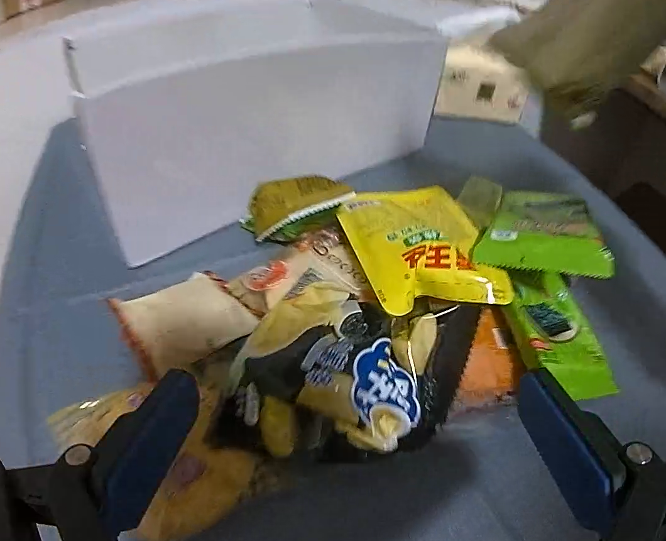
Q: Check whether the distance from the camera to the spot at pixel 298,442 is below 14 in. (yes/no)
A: yes
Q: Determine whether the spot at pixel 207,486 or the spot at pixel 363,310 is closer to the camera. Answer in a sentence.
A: Comparing how far the spot at pixel 207,486 and the spot at pixel 363,310 are from the camera, the nearer is the spot at pixel 207,486.
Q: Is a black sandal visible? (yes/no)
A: no
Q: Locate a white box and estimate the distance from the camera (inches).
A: 256,125, 8.6 in
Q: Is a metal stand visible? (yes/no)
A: no
